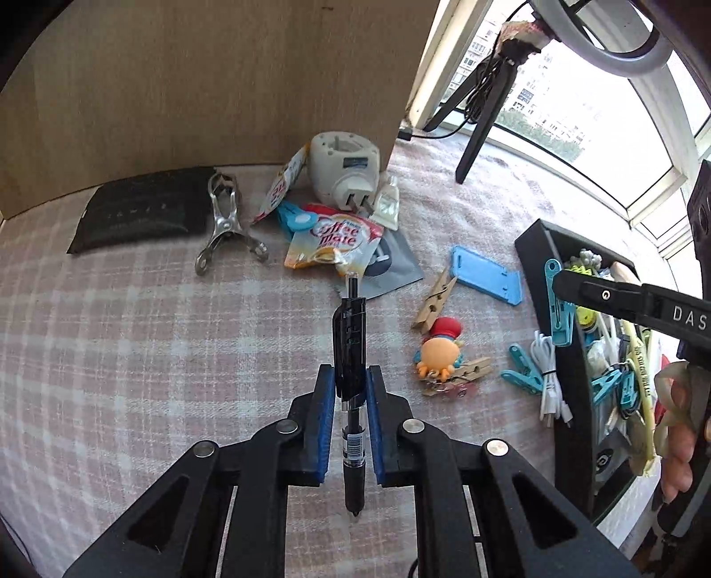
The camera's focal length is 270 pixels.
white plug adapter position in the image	(345, 171)
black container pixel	(569, 374)
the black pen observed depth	0.105 meters.
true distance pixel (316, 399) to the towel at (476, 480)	Can't see any towel.
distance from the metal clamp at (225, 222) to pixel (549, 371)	0.287 meters.
